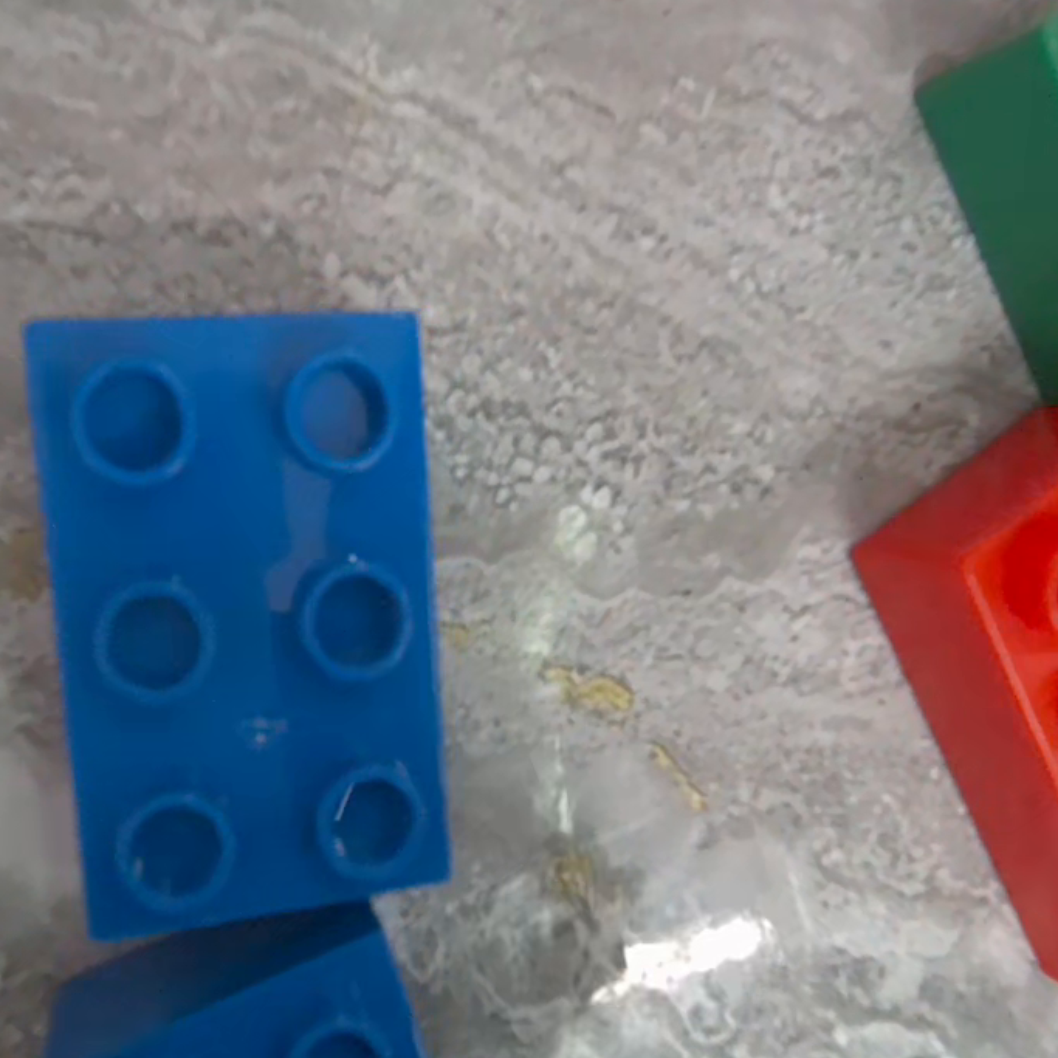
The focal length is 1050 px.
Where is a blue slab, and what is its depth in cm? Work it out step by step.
Pixel: (225, 436)
Edge pixels: (218, 320), (278, 912)
Size in the image = √((278 - 218)² + (912 - 320)²) = 595 px
Real size ≈ 4.7 cm
Depth = focal length · real size / size in the image = 1050 · 4.7 / 595 = 8.3 cm
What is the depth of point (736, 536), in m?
0.12
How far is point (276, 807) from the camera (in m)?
0.09
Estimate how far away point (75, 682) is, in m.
0.08
